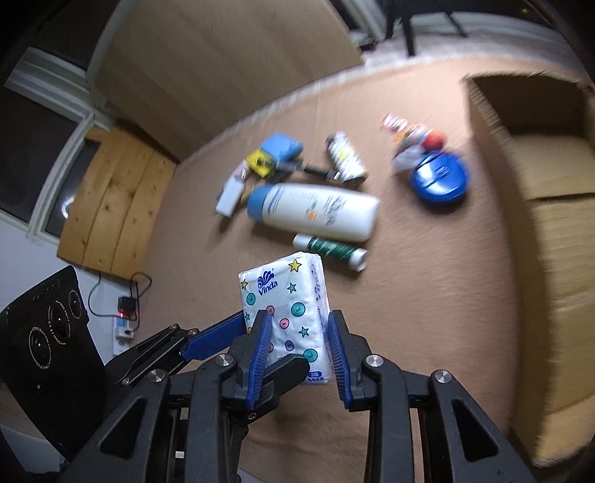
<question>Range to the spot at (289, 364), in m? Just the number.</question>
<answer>0.093</answer>
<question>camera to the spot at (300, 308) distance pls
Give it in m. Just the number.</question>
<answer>0.111</answer>
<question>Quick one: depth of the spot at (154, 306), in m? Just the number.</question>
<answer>0.384</answer>
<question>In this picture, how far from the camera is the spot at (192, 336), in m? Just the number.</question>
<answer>0.126</answer>
